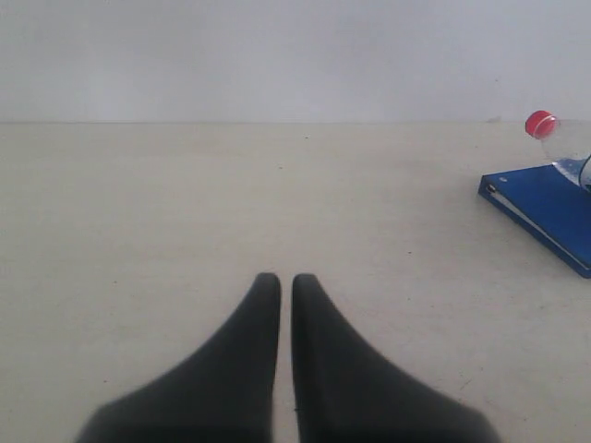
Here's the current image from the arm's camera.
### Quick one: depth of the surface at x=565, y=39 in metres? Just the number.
0.643

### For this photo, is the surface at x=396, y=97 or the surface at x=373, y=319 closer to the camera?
surface at x=373, y=319

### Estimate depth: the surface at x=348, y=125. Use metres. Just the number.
0.692

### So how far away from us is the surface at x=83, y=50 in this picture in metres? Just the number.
0.605

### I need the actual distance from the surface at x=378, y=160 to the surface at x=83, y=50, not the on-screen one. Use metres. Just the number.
0.414

